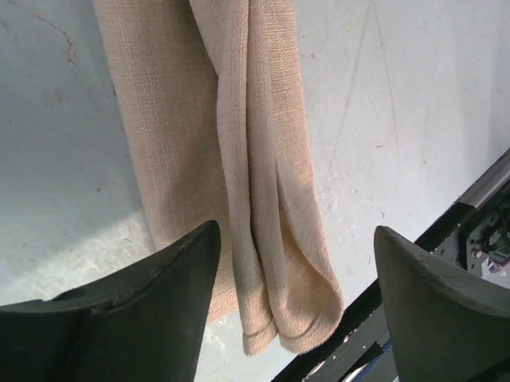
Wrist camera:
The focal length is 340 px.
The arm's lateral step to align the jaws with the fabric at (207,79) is 0.039 metres left.
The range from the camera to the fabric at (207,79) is 0.150 metres.
